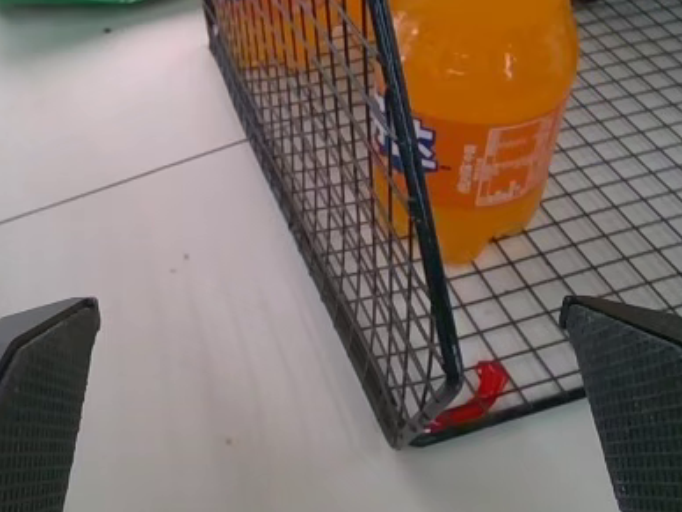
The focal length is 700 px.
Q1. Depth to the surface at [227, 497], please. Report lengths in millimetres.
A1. ~202 millimetres

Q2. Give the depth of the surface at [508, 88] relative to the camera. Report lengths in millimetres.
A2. ~208 millimetres

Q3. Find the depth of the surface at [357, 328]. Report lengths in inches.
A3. ~8.9 inches

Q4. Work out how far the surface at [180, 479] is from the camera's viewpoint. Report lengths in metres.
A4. ~0.206 metres

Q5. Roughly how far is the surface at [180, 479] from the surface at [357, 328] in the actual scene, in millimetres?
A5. ~72 millimetres

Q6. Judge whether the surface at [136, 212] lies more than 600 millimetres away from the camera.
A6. no

